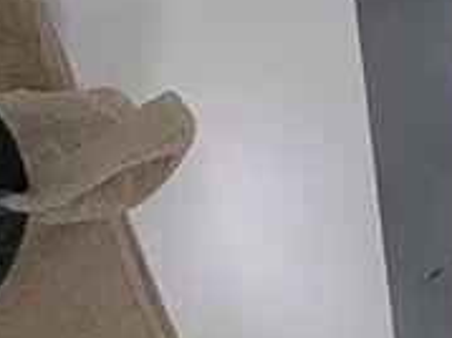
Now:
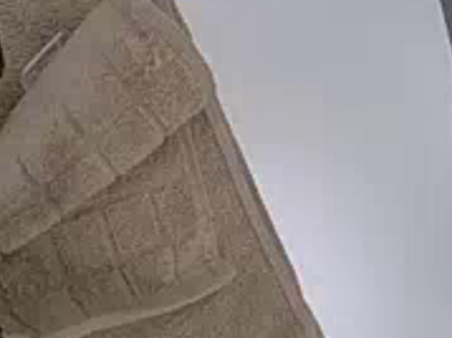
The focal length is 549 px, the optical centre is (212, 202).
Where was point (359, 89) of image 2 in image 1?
[268, 174]
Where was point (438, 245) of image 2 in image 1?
[329, 310]
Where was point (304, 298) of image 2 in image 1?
out of view
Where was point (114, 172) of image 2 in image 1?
moved
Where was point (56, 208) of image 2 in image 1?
moved
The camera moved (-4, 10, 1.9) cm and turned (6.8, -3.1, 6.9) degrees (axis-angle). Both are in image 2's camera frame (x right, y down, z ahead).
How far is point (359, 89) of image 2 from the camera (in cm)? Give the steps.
In image 1: (268, 174)
Lens distortion: small
With the camera's turn undone = (268, 174) rotated by (-6.8, 3.1, -6.9) degrees = (298, 231)
Disparity in y = 231 - 89 = 142 px
Pixels from centre = 231 - 202 = 29 px
Depth = (focal length × move down - pixels from centre × move ahead) / disparity = (549 × 10 - 29 × 1.9) / 142 = (5490 - 55.1) / 142 = 5434.9 / 142 = 38.3 cm
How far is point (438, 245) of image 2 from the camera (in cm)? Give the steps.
In image 1: (329, 310)
Lens distortion: small
With the camera's turn undone = (329, 310) rotated by (-6.8, 3.1, -6.9) degrees = (381, 364)
Disparity in y = 364 - 245 = 119 px
Pixels from centre = 364 - 202 = 162 px
Depth = (focal length × move down - pixels from centre × move ahead) / disparity = (549 × 10 - 162 × 1.9) / 119 = (5490 - 307.8) / 119 = 5182.2 / 119 = 43.5 cm
